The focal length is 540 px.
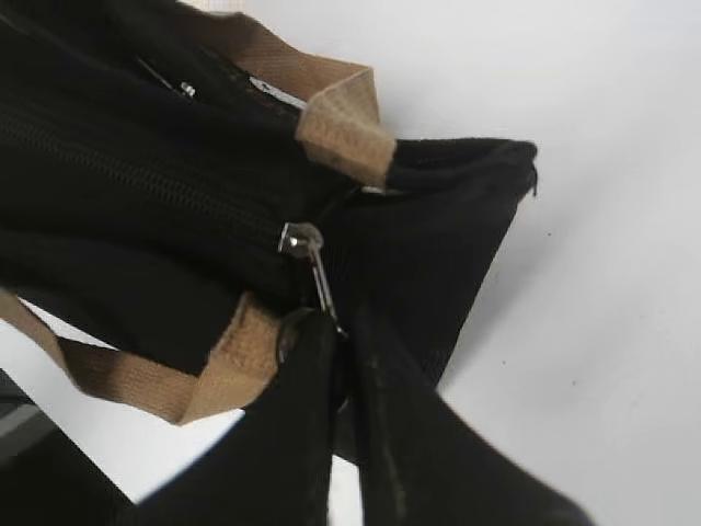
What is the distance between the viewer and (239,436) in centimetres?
7.3

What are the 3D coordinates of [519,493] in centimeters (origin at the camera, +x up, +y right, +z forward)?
(-2.7, 1.8, 5.9)

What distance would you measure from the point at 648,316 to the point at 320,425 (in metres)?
0.26

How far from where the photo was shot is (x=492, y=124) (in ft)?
0.99

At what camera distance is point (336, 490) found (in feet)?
0.98

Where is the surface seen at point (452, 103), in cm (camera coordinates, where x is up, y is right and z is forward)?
(8.0, 5.7, 30.8)

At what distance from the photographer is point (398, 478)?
63 mm

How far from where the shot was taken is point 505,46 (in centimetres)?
30.6

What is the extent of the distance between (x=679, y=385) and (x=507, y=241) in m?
0.11

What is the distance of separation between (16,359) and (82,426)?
0.06 meters

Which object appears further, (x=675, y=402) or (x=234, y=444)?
(x=675, y=402)

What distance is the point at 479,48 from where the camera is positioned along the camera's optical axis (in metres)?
0.31

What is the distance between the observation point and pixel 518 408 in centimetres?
28.9

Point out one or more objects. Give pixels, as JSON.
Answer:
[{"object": "zipper track", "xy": [131, 175]}]

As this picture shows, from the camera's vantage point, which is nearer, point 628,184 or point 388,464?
point 388,464

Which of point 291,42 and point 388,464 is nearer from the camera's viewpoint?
point 388,464

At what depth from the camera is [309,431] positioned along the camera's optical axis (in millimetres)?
74

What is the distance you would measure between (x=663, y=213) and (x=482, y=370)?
4.99 inches
